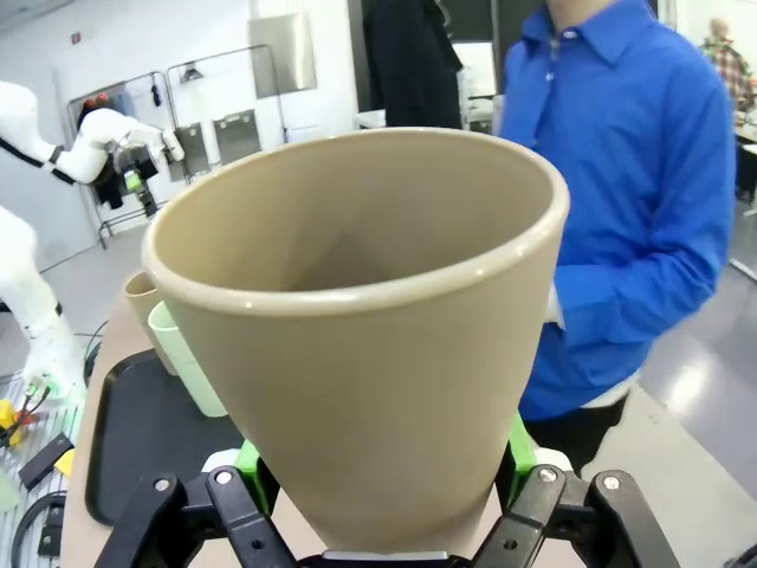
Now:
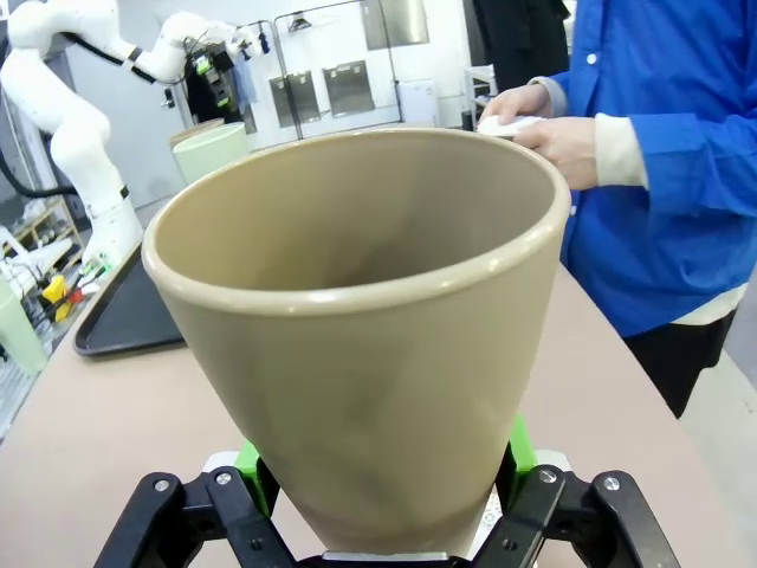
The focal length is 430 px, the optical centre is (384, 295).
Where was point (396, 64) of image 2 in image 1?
[285, 111]
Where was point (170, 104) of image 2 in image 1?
hidden
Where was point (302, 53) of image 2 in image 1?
[192, 105]
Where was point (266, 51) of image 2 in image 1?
[158, 104]
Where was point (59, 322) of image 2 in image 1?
[15, 447]
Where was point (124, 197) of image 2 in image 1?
[59, 314]
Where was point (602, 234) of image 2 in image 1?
hidden
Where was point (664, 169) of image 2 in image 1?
[576, 318]
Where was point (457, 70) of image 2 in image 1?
[344, 116]
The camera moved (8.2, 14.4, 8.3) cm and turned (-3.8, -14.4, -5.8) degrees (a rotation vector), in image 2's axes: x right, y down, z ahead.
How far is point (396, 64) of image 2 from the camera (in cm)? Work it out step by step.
Same point in image 1: (285, 111)
Lens distortion: too large to triangulate
Depth ~ 369.3 cm
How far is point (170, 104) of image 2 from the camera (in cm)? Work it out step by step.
Same point in image 1: hidden, so can't triangulate
Depth ~ 347.2 cm
